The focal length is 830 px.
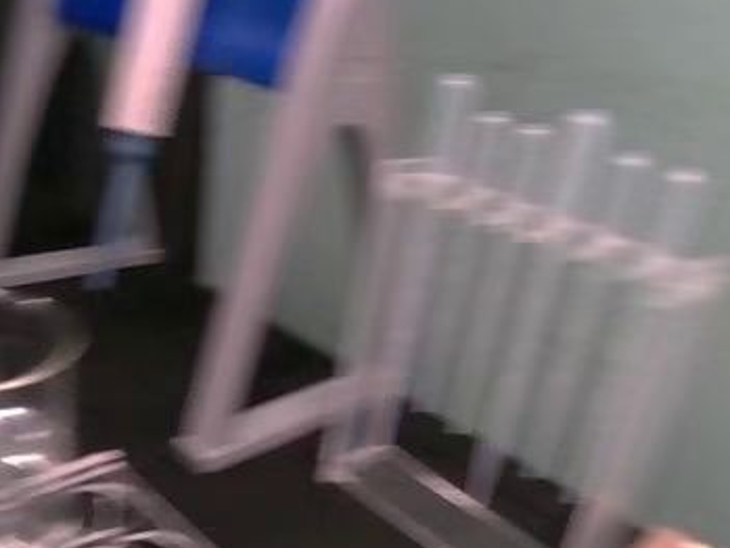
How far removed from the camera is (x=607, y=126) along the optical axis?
2.465 feet

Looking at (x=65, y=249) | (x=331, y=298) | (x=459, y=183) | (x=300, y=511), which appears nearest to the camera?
(x=459, y=183)

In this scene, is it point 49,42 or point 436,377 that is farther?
point 436,377

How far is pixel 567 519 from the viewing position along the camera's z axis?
1.597 feet

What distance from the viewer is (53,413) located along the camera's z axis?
0.324m

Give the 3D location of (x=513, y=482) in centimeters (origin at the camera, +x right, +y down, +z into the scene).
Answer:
(9.1, 12.8, 50.5)

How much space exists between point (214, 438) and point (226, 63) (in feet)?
0.688

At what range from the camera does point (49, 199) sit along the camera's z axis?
0.793 metres

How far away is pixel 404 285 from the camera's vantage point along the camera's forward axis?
431mm

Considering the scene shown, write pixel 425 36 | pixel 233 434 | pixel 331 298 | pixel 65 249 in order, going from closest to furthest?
pixel 233 434, pixel 65 249, pixel 425 36, pixel 331 298

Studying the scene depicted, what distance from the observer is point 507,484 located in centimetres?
50.2

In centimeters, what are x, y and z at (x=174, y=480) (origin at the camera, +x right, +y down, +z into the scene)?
(-10.8, 11.7, 45.3)

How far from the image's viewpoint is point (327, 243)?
0.988m

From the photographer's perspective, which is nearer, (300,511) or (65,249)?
(300,511)

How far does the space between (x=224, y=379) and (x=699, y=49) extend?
1.581 ft

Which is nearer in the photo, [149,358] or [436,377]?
[149,358]

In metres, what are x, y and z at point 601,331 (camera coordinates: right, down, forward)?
(0.218, 0.055, 0.784)

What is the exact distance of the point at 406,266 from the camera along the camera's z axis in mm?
428

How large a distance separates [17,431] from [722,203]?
596 millimetres

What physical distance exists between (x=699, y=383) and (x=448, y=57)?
1.274 ft

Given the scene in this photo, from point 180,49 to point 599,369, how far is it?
51.1 centimetres

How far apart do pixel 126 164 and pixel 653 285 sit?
11.95 inches

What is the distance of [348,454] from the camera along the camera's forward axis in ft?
1.556
